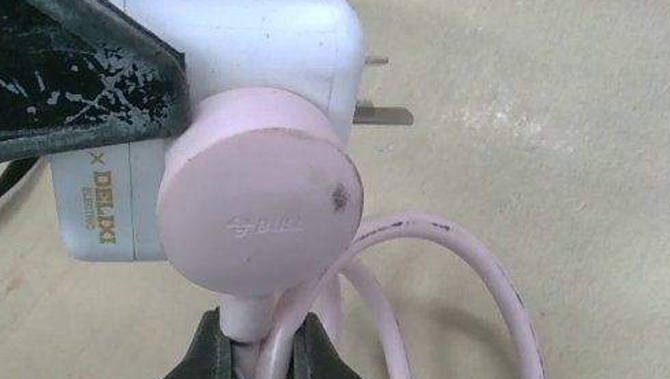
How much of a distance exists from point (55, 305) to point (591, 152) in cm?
25.9

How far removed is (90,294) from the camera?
28.8cm

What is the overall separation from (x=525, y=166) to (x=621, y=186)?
0.031 m

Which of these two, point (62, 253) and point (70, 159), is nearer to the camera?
point (70, 159)

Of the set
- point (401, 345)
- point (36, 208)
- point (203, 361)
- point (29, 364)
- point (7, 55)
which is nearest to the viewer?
point (7, 55)

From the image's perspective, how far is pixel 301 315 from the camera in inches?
4.79

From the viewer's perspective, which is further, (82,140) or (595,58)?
(595,58)

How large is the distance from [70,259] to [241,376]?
0.238m

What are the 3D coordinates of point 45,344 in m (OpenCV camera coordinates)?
(-0.151, 0.080, 0.291)

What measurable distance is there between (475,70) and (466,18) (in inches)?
0.96

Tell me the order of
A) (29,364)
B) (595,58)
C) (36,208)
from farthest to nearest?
(36,208)
(29,364)
(595,58)

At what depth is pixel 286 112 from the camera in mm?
96

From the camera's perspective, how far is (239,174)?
0.302 ft

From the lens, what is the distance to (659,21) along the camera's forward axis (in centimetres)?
21.6

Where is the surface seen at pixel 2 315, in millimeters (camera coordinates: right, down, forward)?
(-187, 70, 312)

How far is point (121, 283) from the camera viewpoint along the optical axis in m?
0.282

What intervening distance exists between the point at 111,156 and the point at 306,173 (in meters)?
0.038

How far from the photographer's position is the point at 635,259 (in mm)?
196

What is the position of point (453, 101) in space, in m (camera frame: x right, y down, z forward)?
(0.045, -0.034, 0.239)

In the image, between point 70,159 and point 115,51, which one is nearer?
point 115,51

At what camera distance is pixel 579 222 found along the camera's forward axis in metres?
0.206

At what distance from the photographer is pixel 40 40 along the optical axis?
80 millimetres

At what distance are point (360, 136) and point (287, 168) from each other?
160 millimetres
